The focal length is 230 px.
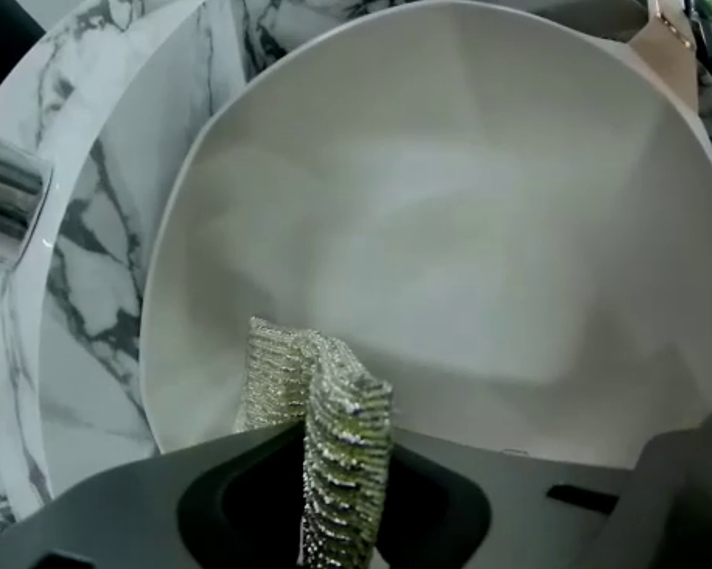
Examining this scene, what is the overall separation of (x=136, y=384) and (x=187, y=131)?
12.7cm

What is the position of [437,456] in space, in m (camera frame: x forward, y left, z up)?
(0.065, -0.029, -0.056)

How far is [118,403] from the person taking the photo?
6.0 centimetres

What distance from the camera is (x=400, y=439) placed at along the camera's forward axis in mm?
76

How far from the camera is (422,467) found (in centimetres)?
6.1

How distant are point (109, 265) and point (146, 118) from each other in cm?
6.5

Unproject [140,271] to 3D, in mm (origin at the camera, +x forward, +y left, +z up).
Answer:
(76, 90, 8)

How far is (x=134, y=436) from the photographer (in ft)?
0.209

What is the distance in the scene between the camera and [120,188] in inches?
2.43

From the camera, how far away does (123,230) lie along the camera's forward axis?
66 millimetres

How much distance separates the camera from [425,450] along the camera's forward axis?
69 mm

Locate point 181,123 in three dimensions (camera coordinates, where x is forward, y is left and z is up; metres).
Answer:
(0.088, 0.084, 0.084)

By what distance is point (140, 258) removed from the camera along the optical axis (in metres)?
0.076

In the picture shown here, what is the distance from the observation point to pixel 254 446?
0.064 metres
